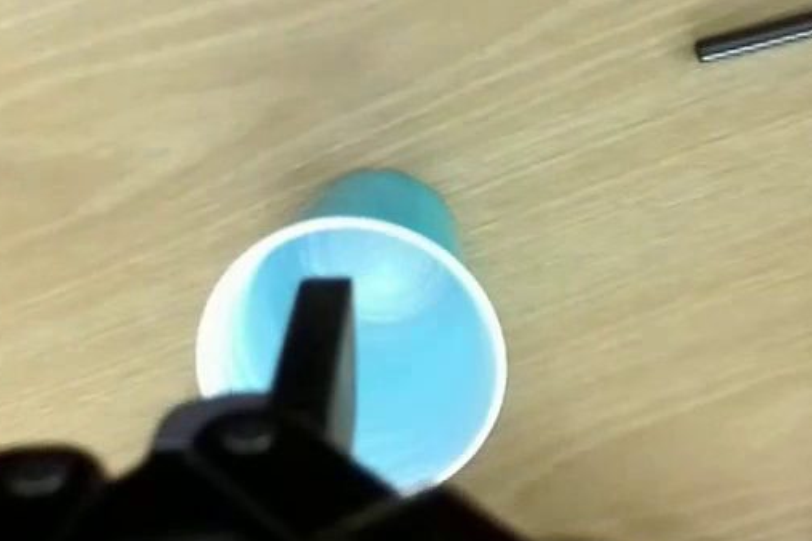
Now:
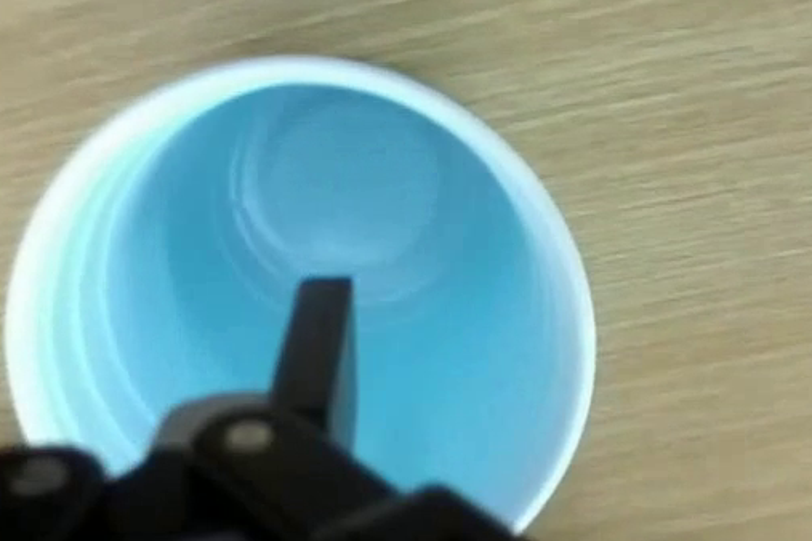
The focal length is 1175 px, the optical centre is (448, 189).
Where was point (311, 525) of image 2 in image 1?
on the gripper
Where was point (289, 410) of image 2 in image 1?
on the gripper
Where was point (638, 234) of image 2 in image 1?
[565, 244]
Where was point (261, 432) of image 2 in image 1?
on the gripper
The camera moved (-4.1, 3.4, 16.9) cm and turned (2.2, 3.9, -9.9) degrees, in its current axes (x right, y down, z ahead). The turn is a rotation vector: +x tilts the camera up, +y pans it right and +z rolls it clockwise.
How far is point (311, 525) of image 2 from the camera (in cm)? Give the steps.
In image 1: it moves with the camera, so can't triangulate
Depth ≈ 9.8 cm
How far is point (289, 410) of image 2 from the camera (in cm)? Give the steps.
In image 1: it moves with the camera, so can't triangulate
Depth ≈ 12.2 cm
